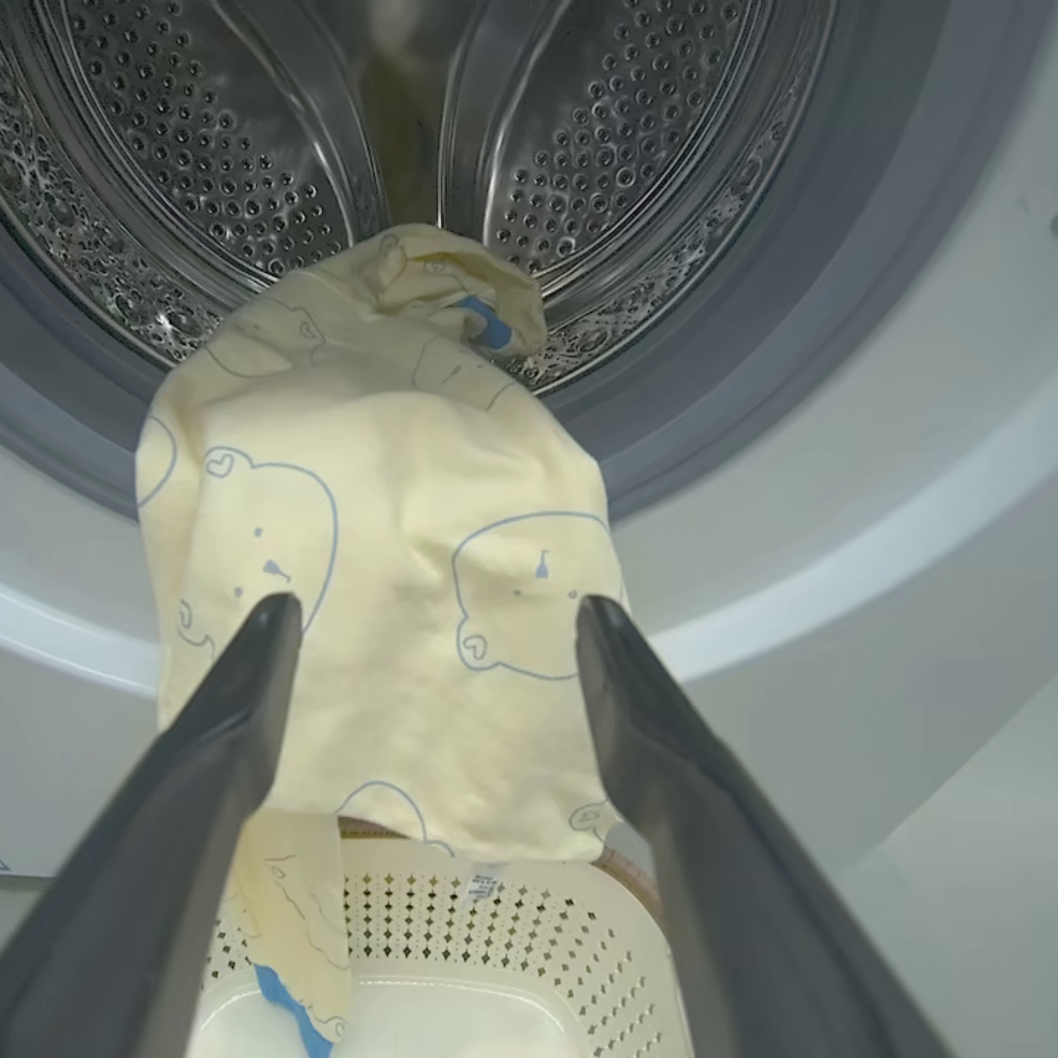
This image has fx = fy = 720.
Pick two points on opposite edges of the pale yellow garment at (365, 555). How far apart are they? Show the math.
Physical size ≈ 23.8 cm
Opposite edges: (274, 285), (469, 860)
Size in the image = √((469 − 274)² + (860 − 285)²) = 607 px
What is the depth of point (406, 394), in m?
0.248
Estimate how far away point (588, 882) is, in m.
0.376
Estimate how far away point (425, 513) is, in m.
0.241
